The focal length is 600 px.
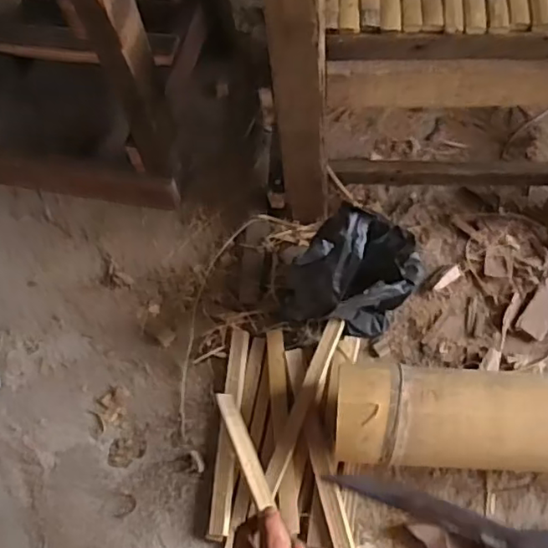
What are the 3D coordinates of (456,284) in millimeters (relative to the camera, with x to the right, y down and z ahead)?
(269, 19, 863)

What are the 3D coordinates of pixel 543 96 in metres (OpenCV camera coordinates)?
(0.322, -0.206, 0.717)

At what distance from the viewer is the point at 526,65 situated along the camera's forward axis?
2.266 feet

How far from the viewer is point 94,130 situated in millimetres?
1047

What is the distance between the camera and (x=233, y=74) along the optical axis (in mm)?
1101

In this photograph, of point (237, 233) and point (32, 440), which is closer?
point (32, 440)

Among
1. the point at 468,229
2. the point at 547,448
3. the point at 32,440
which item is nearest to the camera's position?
the point at 547,448

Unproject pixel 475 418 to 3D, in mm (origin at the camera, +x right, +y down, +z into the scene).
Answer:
(223, 161, 631)

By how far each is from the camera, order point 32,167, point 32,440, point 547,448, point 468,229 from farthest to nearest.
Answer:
point 32,167, point 468,229, point 32,440, point 547,448

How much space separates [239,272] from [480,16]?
0.453m

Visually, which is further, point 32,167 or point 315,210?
point 32,167

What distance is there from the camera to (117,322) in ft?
2.925

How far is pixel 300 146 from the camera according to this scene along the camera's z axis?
771 millimetres

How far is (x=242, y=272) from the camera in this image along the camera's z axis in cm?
89.4

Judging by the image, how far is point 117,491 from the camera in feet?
2.515

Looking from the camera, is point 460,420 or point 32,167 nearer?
point 460,420

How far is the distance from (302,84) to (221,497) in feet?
1.651

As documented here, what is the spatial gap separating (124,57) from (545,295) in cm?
63.8

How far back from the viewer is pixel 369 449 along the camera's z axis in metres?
0.645

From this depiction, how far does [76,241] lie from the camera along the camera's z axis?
3.184ft

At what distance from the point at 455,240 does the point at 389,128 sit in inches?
9.54

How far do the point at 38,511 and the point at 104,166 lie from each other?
21.94 inches

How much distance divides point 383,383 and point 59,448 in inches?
18.01
